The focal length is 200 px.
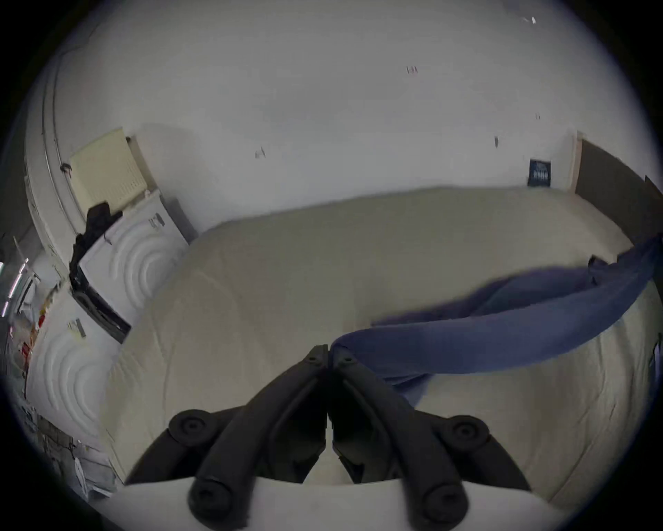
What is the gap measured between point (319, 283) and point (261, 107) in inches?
27.31

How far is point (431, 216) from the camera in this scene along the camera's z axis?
0.495m

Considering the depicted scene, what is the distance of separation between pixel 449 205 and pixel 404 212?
153 millimetres

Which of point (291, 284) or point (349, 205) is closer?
point (291, 284)

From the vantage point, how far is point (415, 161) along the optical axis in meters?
0.636

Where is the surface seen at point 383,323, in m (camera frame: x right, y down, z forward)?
(0.082, 0.091, 0.297)

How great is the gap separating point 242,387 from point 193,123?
100.6cm

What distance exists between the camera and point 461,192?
22.55 inches

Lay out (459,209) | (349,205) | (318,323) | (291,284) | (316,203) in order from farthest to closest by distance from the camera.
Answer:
(316,203) → (349,205) → (459,209) → (291,284) → (318,323)

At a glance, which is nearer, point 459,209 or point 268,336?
point 268,336

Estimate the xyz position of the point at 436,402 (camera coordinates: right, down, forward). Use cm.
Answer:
(13.2, 17.3, 18.6)

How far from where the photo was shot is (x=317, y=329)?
31.9 centimetres

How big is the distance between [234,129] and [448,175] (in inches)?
34.97

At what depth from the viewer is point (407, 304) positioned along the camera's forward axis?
31.3cm

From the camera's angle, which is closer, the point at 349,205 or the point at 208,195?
the point at 349,205

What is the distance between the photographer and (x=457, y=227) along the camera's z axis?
430 millimetres

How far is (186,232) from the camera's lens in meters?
1.009

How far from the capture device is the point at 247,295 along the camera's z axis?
427mm

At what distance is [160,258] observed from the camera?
715 millimetres

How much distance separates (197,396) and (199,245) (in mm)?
675

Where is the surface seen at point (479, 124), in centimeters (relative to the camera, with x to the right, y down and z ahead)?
(56.2, -54.1, 47.4)

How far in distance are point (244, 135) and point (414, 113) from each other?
0.654 meters

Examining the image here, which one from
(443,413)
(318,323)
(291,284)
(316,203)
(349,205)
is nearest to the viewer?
(443,413)
